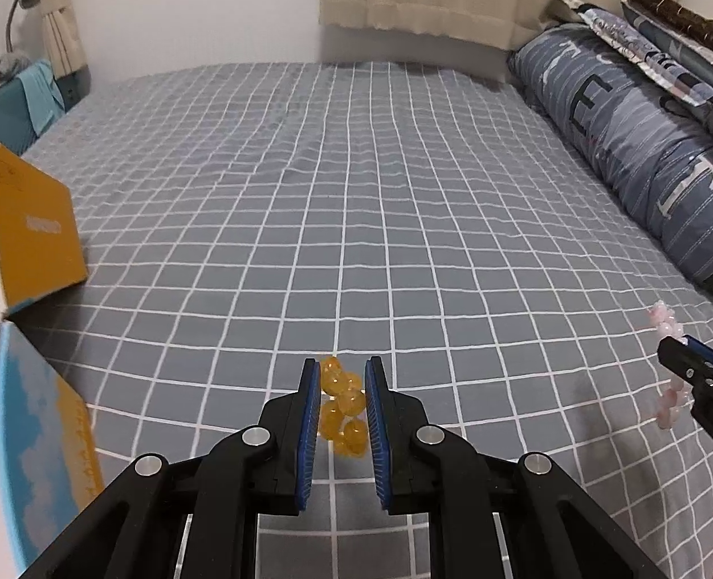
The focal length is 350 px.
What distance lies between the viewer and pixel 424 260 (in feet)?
1.271

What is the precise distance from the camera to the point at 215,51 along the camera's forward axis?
825 millimetres

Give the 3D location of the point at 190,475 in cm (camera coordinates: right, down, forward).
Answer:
(-3.7, 4.2, 6.5)

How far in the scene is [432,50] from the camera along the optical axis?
861 millimetres

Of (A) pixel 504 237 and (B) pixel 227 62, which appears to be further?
(B) pixel 227 62

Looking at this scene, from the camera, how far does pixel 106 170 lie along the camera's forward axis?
1.720 ft

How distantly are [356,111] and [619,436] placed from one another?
0.757 metres

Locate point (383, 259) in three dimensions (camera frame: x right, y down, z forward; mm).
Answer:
(29, -32, 383)

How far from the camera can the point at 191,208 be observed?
43.7cm

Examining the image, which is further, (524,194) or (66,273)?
(524,194)

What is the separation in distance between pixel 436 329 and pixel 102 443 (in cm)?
30.7

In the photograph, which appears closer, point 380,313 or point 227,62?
point 380,313

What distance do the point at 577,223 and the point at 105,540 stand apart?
627mm

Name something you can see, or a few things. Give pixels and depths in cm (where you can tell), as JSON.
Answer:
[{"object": "amber bracelet", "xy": [342, 414]}, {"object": "bed", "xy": [344, 210], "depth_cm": 45.1}]

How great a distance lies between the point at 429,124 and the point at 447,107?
113 mm

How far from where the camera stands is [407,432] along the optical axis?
3.11 inches

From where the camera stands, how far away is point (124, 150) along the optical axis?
0.578 m

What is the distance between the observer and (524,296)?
0.354 metres
